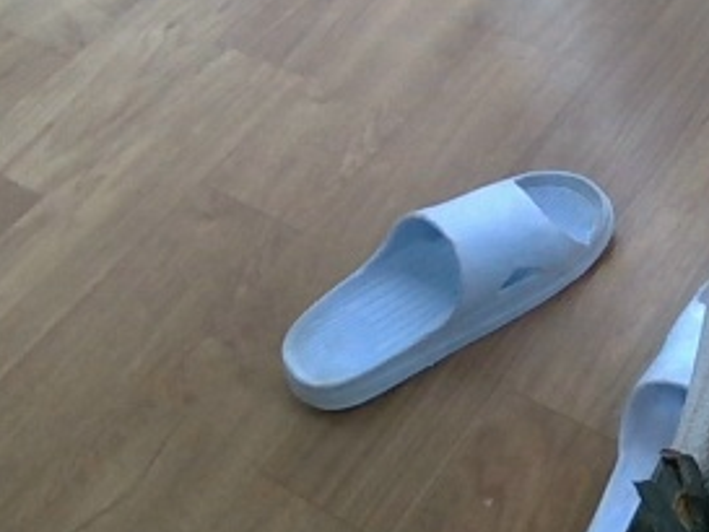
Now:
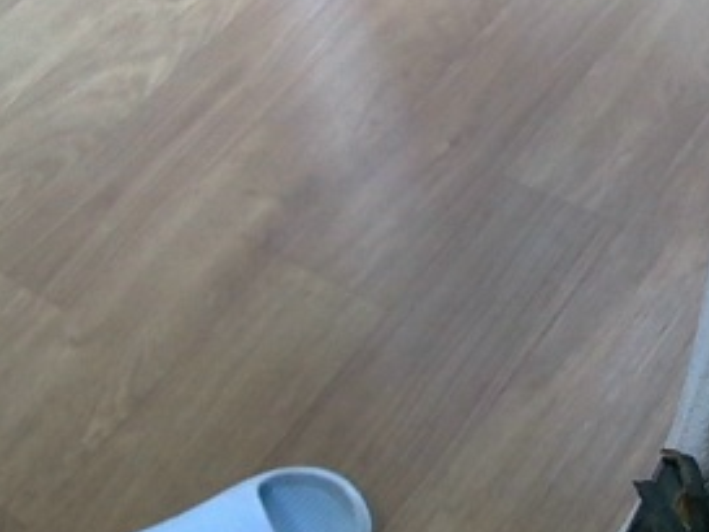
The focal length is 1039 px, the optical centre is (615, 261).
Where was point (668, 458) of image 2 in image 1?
on the gripper
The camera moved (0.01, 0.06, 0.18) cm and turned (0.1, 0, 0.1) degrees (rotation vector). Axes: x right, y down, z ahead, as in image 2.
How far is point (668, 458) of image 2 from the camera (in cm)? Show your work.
Match in image 1: it moves with the camera, so can't triangulate
Estimated depth ≈ 10.2 cm
